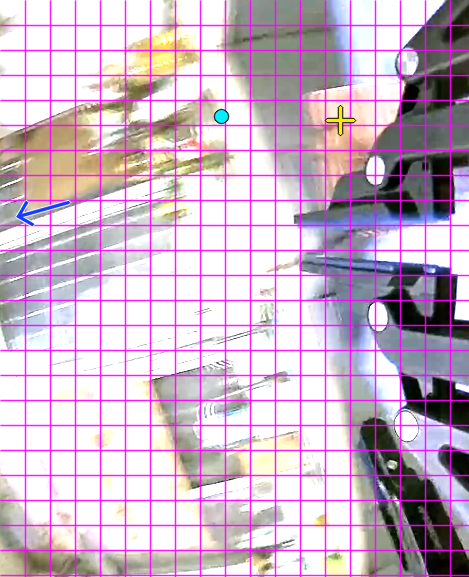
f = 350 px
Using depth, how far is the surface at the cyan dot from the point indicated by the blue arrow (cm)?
117.2 cm

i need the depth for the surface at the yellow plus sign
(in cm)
37.3 cm

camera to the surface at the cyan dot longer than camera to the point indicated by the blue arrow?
No

